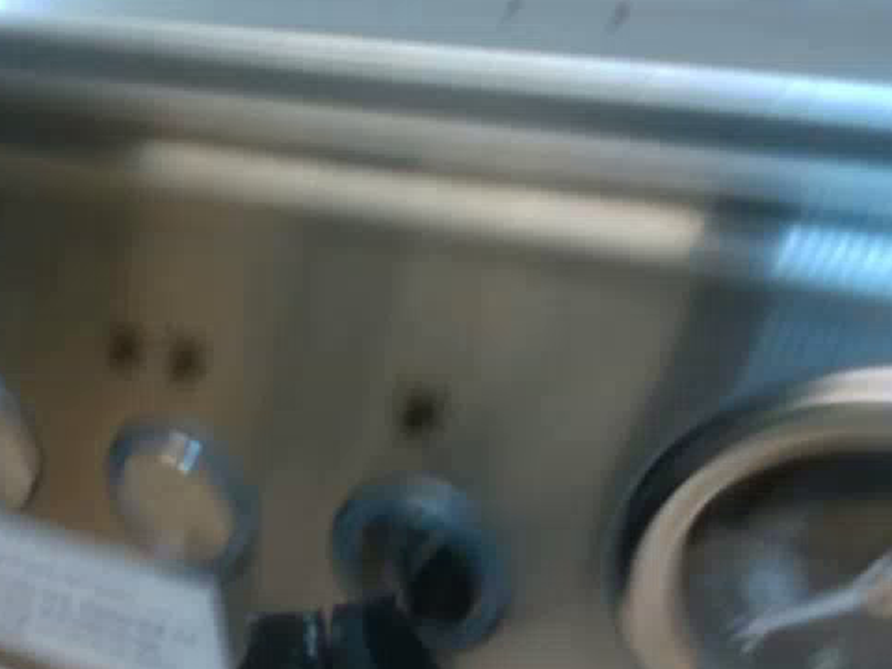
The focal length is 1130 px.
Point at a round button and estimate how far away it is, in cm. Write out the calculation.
Position in the image: (424, 541)
Opposite edges: (346, 502), (505, 609)
Apparent size = sqrt((505 - 346)^2 + (609 - 502)^2) = 192 px
True size: about 2.0 cm
Depth = focal length * true size / apparent size = 1130 * 2.0 / 192 = 11.8 cm
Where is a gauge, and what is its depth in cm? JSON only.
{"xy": [796, 597], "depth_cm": 10.5}
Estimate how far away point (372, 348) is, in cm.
10.7
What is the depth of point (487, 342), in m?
0.10
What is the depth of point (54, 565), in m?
0.15
